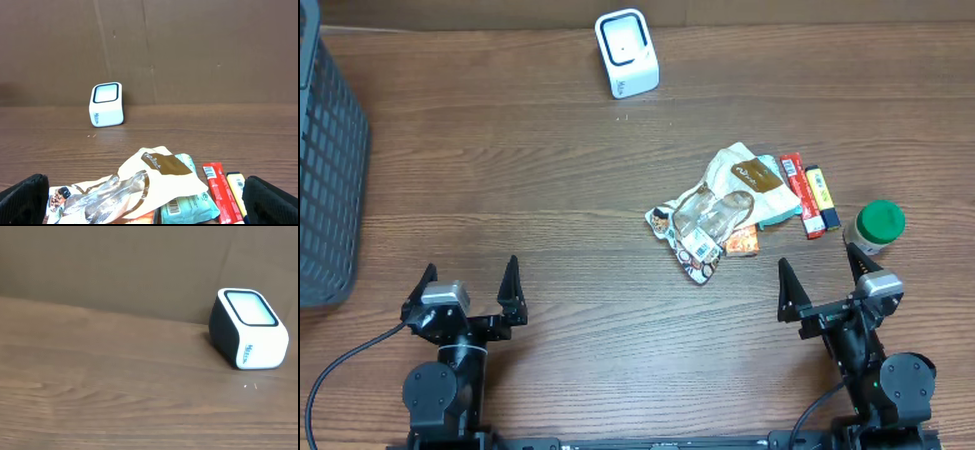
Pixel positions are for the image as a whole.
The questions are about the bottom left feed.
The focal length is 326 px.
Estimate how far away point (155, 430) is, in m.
0.36
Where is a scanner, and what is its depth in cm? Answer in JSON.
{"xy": [250, 342], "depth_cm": 47.6}
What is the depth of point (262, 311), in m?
0.52
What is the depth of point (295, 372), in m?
0.51
